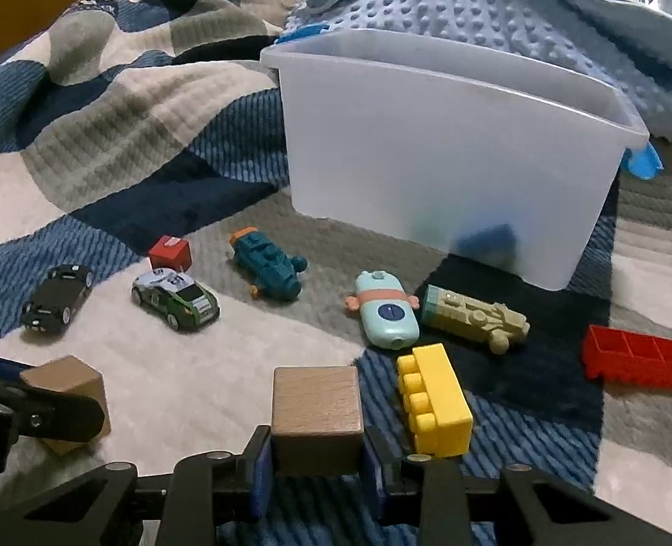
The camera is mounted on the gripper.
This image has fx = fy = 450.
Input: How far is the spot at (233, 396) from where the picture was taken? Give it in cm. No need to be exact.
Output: 21 centimeters
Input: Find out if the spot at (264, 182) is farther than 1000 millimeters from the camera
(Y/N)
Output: N
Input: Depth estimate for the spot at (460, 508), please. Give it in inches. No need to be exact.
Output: 3 inches
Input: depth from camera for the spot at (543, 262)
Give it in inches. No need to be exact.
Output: 12 inches
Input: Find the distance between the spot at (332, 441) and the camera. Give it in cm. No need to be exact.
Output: 12 centimeters
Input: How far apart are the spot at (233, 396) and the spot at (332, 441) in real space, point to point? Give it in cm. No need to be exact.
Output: 10 centimeters
